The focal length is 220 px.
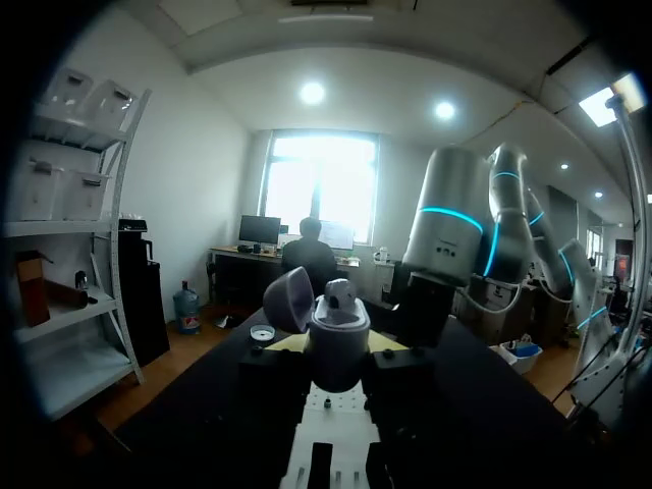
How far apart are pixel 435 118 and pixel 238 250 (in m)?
2.76

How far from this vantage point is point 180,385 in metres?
0.22

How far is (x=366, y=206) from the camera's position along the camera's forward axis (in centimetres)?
278.3

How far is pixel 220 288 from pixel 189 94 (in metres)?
2.05

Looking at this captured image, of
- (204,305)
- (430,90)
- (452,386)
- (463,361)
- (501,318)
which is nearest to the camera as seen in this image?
(452,386)

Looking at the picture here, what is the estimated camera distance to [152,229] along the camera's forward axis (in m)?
1.36

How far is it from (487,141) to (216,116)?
337.7cm

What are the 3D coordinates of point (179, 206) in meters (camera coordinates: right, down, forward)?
(-1.554, -0.429, 1.696)

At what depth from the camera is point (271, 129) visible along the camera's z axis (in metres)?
2.81

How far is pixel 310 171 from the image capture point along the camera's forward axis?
9.370 feet

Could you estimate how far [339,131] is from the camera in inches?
108.42

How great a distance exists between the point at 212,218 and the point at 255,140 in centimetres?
145.9

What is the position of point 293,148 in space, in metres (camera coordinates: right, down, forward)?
(-0.615, -1.487, 2.867)

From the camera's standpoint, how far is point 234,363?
33.4cm

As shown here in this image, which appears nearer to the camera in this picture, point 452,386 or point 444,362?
point 452,386

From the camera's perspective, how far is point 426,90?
1.57 metres

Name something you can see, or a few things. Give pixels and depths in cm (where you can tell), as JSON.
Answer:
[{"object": "monitor", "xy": [258, 228], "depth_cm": 260.5}, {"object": "desk", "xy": [246, 256], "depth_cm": 215.0}, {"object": "bright window", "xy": [322, 183]}, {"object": "blue water bottle", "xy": [185, 305]}]

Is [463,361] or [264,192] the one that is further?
[264,192]
